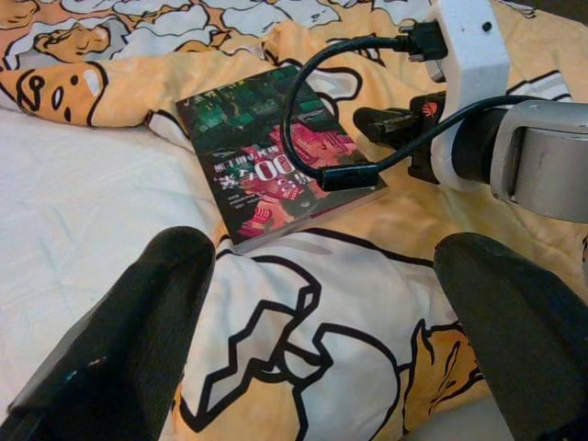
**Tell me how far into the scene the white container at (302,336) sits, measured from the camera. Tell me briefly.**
There isn't a white container in this view.

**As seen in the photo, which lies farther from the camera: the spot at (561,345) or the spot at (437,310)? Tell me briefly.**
The spot at (437,310).

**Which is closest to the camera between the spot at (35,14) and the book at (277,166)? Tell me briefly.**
The book at (277,166).

